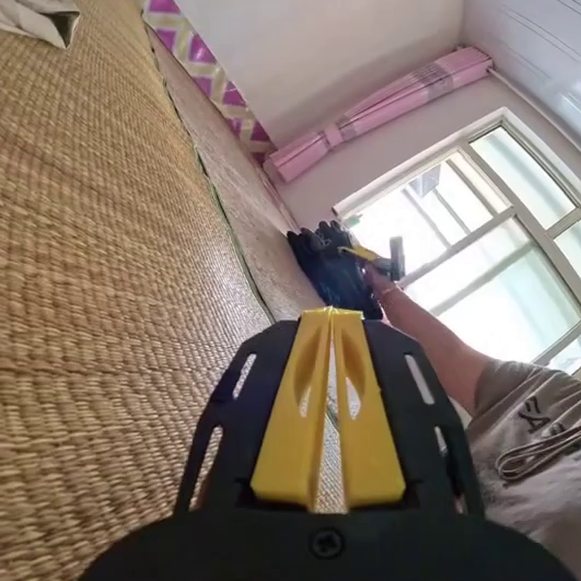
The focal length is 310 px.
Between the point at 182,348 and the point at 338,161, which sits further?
the point at 338,161

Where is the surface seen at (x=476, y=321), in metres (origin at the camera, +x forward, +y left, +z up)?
(2.428, -1.660, -0.263)

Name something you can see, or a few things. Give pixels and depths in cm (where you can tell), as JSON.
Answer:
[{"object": "rolled pink curtain", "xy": [382, 107], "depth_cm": 263.1}, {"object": "dark blue jeans", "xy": [328, 258]}, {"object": "large bright window", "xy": [487, 254]}, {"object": "broad woven straw mat", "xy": [15, 234]}]

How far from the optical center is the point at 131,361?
0.619 feet

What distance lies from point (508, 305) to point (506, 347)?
0.384m

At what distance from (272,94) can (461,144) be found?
191.9cm

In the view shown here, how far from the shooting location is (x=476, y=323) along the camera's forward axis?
242.5cm

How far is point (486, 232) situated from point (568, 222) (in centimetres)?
88.2

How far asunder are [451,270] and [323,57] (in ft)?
7.538

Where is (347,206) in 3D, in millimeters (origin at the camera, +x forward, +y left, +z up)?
(2831, -524, 801)

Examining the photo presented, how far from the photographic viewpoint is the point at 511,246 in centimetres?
240.0

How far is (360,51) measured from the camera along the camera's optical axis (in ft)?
7.848

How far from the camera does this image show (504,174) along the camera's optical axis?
249.6 cm

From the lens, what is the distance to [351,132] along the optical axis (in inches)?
109.82

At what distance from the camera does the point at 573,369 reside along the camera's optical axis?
1.937m

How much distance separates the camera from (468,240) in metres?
2.535

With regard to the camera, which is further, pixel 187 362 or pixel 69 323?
pixel 187 362
